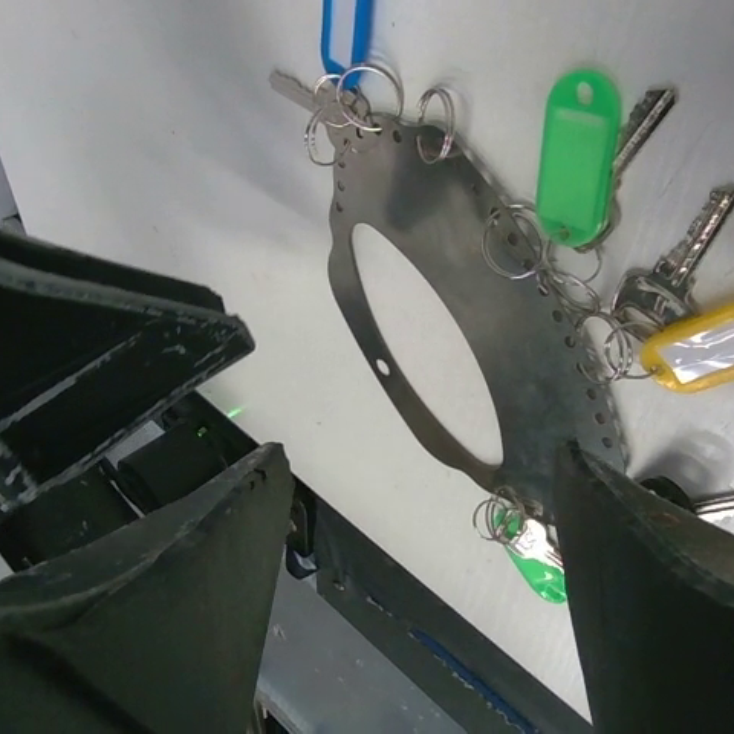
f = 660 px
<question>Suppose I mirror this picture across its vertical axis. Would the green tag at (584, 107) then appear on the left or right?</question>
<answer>left</answer>
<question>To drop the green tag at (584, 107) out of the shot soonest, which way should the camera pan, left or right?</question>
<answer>left</answer>
